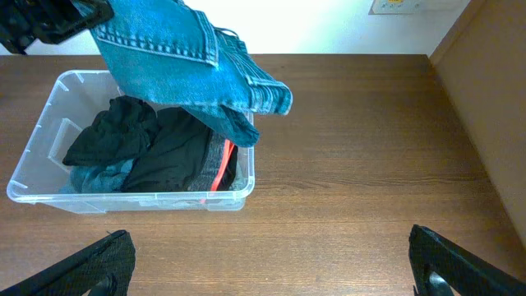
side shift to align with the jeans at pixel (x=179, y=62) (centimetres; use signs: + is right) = -8
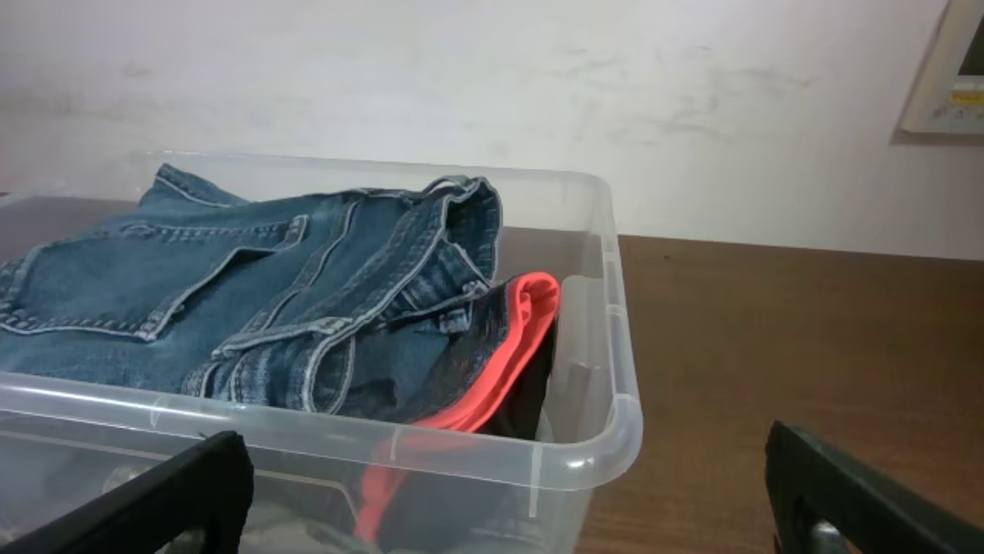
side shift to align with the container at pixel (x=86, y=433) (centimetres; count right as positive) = -14
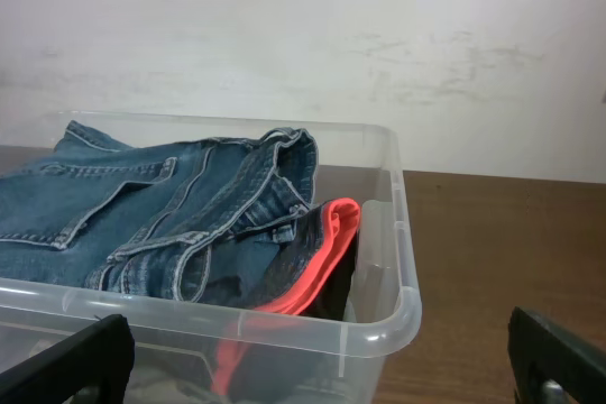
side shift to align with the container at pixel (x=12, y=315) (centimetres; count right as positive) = -14
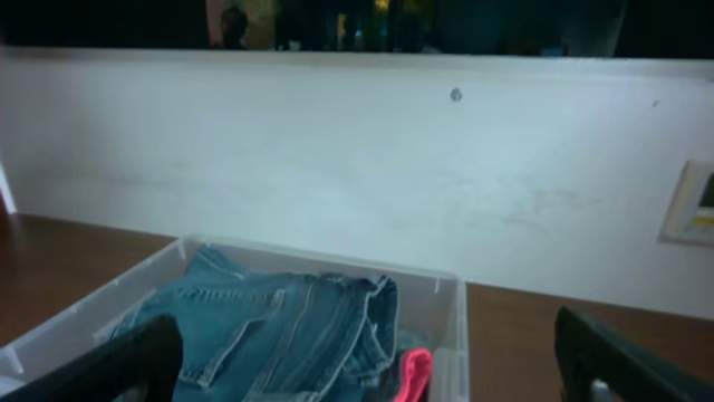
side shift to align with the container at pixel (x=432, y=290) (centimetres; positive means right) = 9
